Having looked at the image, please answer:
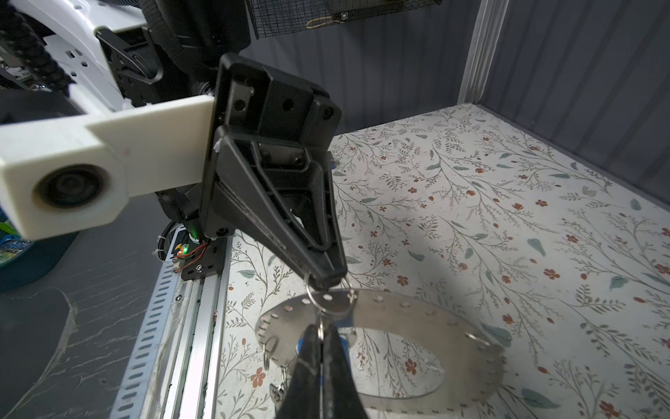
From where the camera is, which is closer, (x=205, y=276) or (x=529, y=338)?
(x=529, y=338)

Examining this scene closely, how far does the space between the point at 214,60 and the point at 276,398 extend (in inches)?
12.55

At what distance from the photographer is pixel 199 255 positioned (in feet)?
1.421

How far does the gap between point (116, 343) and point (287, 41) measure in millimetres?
641

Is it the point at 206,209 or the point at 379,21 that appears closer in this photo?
the point at 206,209

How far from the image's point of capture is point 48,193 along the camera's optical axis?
0.084m

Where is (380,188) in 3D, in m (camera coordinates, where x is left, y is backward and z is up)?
(-0.123, -0.500, 0.032)

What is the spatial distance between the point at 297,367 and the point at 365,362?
25.9cm

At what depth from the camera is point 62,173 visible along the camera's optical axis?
0.083 m

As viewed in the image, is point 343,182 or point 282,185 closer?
point 282,185

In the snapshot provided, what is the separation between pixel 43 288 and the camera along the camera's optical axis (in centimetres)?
43.7

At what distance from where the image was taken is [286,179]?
13.5 centimetres

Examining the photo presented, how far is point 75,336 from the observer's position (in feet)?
1.184

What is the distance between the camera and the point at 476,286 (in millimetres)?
328

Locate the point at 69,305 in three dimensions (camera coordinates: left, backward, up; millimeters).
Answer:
(434, -402, -164)

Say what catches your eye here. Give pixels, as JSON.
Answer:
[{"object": "keyring", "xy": [329, 312]}]

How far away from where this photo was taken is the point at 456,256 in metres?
0.364

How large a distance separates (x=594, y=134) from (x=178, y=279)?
84.2cm
